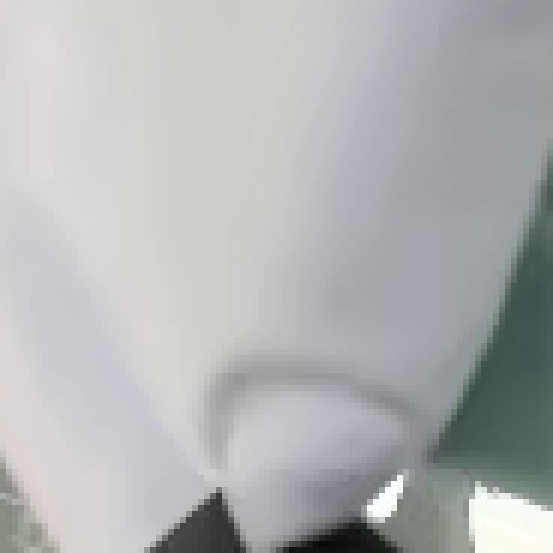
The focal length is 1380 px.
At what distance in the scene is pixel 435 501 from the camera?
25.2 centimetres

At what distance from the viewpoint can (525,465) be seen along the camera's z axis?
0.232 m

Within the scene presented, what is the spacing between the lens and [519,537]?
0.238m

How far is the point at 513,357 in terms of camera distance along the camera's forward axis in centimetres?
22.6

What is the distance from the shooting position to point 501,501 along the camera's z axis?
0.783ft

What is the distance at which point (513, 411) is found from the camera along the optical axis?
230mm
